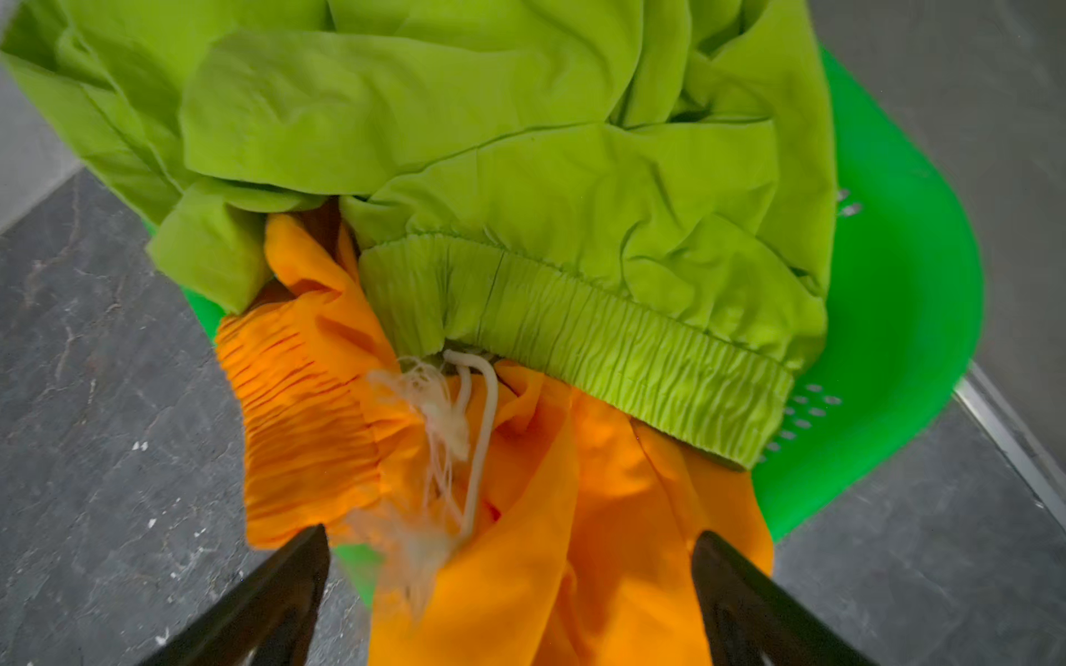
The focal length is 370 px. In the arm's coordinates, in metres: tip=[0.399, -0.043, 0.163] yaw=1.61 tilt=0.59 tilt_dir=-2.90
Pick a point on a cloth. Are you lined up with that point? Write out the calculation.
Cloth: at (331, 440)
Going straight down, the gripper lands at: (520, 503)
Gap right in the image ≈ -0.067 m
Gap up in the image ≈ 0.020 m
Image right, in the arm's axes = (cos(yaw), sin(yaw)) = (cos(1.61), sin(1.61)) = (-0.039, 0.999)
Image up, in the arm's axes = (-sin(yaw), cos(yaw)) = (-0.999, -0.039)
Move = gap right * image right + gap up * image up = -0.067 * (-0.039, 0.999) + 0.020 * (-0.999, -0.039) = (-0.017, -0.068) m
Target = tip + move = (0.399, -0.043) + (-0.017, -0.068) = (0.382, -0.111) m
Length of the move = sqrt((-0.017)^2 + (-0.068)^2) = 0.070 m
Lined up (within 0.02 m)? 0.070 >= 0.02, so no
